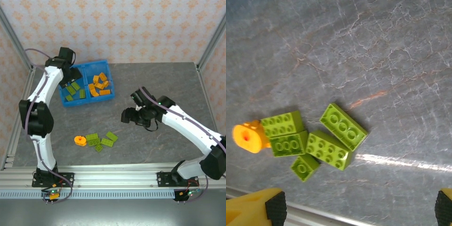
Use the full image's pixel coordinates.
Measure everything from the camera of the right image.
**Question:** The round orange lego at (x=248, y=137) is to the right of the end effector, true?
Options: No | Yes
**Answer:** No

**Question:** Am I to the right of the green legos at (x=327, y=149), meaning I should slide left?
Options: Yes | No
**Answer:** Yes

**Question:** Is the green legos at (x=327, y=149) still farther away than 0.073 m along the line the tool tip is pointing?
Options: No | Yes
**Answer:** Yes

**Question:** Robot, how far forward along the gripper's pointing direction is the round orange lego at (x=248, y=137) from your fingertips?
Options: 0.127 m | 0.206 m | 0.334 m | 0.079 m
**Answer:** 0.206 m

